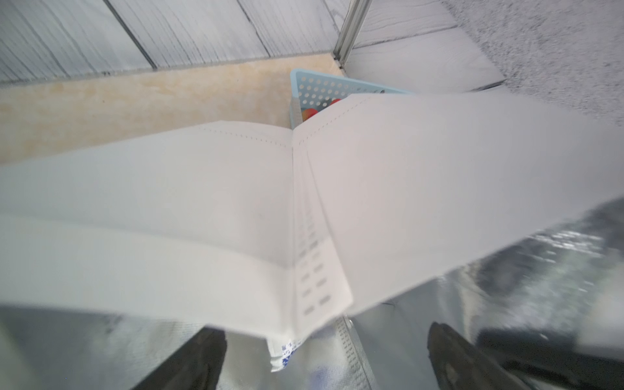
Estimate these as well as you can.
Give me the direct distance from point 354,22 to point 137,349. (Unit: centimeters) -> 66.6 centimeters
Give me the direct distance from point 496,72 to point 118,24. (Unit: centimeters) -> 60.0 centimeters
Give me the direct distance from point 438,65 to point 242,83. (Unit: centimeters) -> 39.5 centimeters
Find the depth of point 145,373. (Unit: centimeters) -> 24.7 centimeters
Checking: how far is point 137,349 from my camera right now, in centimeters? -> 25.2 centimeters
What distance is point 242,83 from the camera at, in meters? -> 0.434 meters
